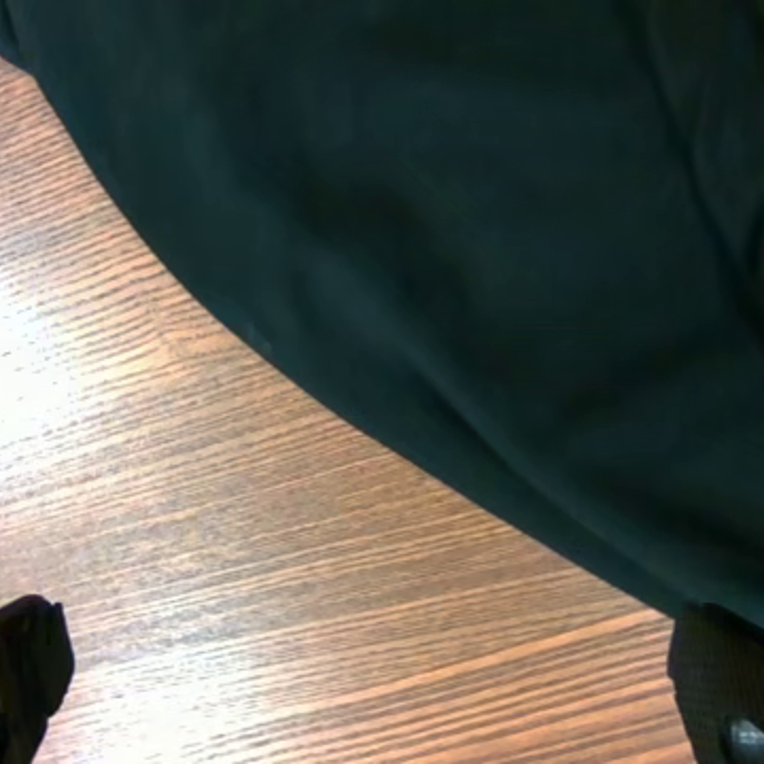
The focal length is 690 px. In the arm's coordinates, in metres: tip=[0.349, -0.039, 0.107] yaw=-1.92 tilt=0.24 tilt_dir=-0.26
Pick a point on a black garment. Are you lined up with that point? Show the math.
Black garment: pixel (654, 253)
Spot straight below the gripper: (379, 426)
Gap right in the image ≈ 0.079 m
Gap up in the image ≈ 0.051 m
Image right, in the arm's axes = (cos(yaw), sin(yaw)) = (cos(-1.92), sin(-1.92)) = (-0.342, -0.940)
Image up, in the arm's axes = (-sin(yaw), cos(yaw)) = (0.940, -0.342)
Move = gap right × image right + gap up × image up = 0.079 × (-0.342, -0.940) + 0.051 × (0.940, -0.342) = (0.021, -0.092) m
Target = tip + move = (0.349, -0.039) + (0.021, -0.092) = (0.370, -0.131) m
Length of the move = √(0.021² + (-0.092)²) = 0.094 m
Lined up (within 0.02 m)? 0.094 ≥ 0.02, so no
